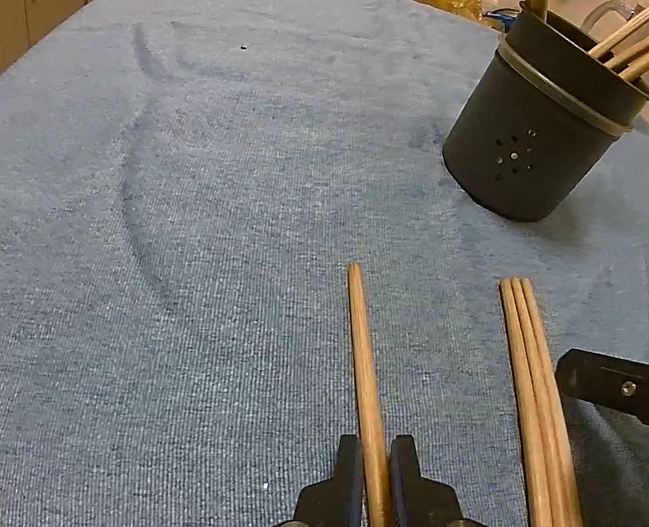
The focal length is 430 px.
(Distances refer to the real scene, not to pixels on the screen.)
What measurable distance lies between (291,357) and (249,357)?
14 millimetres

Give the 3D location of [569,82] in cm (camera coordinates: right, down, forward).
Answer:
(10.0, -8.2, 14.8)

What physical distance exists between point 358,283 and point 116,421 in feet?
0.320

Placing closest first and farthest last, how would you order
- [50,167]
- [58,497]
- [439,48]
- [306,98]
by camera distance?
1. [58,497]
2. [50,167]
3. [306,98]
4. [439,48]

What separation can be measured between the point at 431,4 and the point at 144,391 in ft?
2.458

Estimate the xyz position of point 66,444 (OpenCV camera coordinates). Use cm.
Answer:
(-7.9, 4.9, 10.2)

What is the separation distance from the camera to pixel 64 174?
0.549 feet

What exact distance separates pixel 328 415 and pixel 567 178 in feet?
0.536

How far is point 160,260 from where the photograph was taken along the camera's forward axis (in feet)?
0.489

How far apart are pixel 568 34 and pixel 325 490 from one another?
9.68 inches

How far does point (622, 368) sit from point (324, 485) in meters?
0.108

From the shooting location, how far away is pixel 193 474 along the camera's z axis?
106 millimetres

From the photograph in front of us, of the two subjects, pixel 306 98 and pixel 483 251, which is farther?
pixel 306 98

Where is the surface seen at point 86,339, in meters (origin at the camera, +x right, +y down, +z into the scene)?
(-0.080, 0.021, 0.124)

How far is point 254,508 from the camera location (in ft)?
0.340

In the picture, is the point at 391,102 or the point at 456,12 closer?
the point at 391,102

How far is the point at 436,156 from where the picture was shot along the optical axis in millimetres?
229

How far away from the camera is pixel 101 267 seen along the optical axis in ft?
0.467

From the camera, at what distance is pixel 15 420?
0.101 meters

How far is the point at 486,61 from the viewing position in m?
0.367

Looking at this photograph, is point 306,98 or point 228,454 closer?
point 228,454

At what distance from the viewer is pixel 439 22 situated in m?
0.416

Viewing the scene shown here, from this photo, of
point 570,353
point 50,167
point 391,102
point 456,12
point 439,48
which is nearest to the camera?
point 570,353
